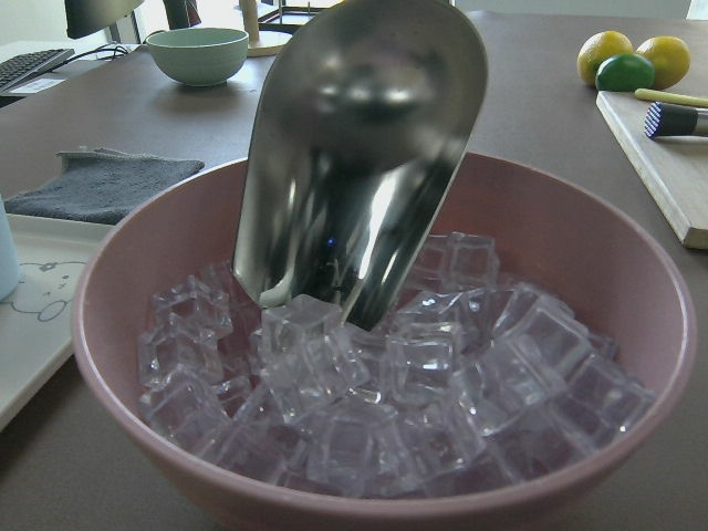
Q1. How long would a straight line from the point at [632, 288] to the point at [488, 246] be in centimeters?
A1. I'd say 6.6 cm.

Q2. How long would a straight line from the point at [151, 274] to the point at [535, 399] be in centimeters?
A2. I'd say 15.3 cm.

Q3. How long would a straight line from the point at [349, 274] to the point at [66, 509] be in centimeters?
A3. I'd say 14.8 cm.

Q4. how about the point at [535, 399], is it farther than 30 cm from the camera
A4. no

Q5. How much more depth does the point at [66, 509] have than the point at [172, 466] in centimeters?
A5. Roughly 9.1 cm farther from the camera.

